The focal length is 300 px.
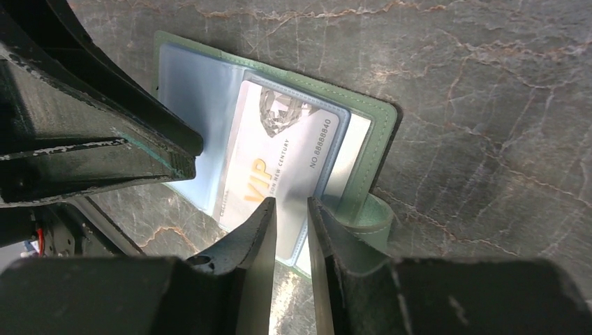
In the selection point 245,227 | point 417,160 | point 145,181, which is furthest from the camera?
point 145,181

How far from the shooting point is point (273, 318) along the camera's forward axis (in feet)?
0.629

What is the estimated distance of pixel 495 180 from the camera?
0.115 meters

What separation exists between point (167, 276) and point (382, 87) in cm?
12.1

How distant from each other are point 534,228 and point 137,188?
0.257m

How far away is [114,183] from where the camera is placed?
14.8 cm

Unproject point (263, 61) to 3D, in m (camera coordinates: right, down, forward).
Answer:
(-0.017, -0.057, 0.161)

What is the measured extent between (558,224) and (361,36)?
0.104 meters

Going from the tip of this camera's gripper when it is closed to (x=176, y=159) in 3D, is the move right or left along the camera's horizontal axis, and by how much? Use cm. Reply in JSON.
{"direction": "left", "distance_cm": 5.8}

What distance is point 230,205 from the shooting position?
180 mm

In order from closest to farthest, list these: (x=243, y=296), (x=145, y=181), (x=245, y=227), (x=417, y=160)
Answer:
(x=243, y=296) → (x=245, y=227) → (x=417, y=160) → (x=145, y=181)

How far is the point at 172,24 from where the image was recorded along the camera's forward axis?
0.191 m

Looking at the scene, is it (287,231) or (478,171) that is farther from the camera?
(287,231)

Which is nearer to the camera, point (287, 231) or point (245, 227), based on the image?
point (245, 227)

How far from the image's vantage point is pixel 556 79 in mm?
101

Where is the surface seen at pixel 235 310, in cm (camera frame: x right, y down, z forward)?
(-1.1, 2.6, 5.4)

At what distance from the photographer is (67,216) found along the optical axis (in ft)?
1.055

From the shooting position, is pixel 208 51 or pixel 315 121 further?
pixel 208 51

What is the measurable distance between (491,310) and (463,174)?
103mm

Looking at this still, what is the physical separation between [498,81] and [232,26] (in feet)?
0.433

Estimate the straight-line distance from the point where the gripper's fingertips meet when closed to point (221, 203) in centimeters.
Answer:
5.6

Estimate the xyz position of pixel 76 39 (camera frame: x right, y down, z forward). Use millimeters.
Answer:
(-107, -63, 146)

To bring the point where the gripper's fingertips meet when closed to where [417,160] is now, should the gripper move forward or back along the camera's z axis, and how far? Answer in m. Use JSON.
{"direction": "back", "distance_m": 0.021}

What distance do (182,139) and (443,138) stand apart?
137 millimetres

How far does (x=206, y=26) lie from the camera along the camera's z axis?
6.96 inches

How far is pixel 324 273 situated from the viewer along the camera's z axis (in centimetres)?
7.1

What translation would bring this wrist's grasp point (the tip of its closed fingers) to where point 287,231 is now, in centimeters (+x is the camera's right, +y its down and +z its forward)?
(-0.2, 1.7, 1.3)
